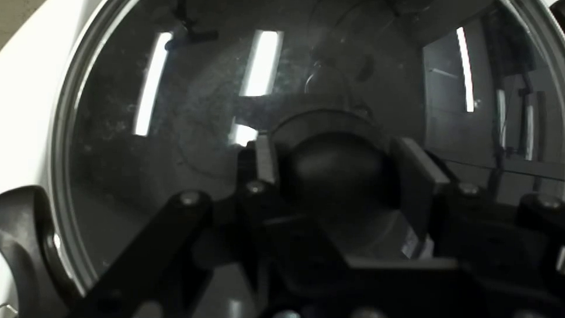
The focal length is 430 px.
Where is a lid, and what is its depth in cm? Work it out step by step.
Position in the image: (347, 9)
Opposite edges: (55, 116), (559, 32)
Apparent span = √((559 − 55)² + (116 − 32)²) = 511 px
True span ≈ 23.6 cm
Depth = focal length × true span / apparent span = 430 × 23.6 / 511 = 19.9 cm
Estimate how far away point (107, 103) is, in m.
0.21
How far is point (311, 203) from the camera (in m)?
0.15
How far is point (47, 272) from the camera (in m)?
0.22
